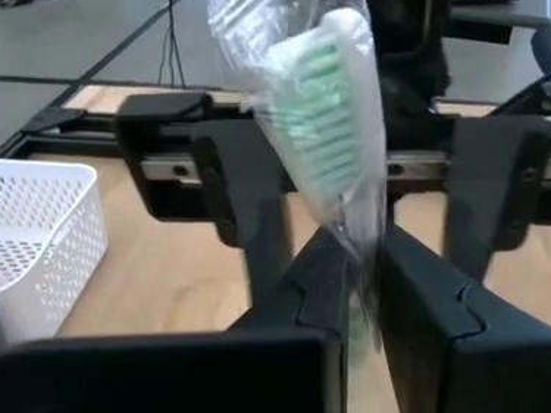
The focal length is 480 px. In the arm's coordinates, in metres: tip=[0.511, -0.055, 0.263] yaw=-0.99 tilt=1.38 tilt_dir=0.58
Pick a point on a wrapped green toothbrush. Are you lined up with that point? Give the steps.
Wrapped green toothbrush: at (326, 105)
Spot straight below the gripper: (359, 236)
Error right in the picture ≈ -0.008 m
Error up in the picture ≈ -0.002 m
Picture right, in the arm's axes = (cos(yaw), sin(yaw)) = (cos(-0.99), sin(-0.99)) = (0.549, -0.836)
Picture up, in the arm's axes = (-sin(yaw), cos(yaw)) = (0.836, 0.549)
Move = error right · picture right + error up · picture up = -0.008 · (0.549, -0.836) + (-0.002) · (0.836, 0.549) = (-0.006, 0.006) m
Goal = tip + move = (0.511, -0.055) + (-0.006, 0.006) = (0.505, -0.049) m
Length of the move = √((-0.006)² + 0.006²) = 0.008 m
Lined up (within 0.02 m)? 0.008 < 0.02, so yes
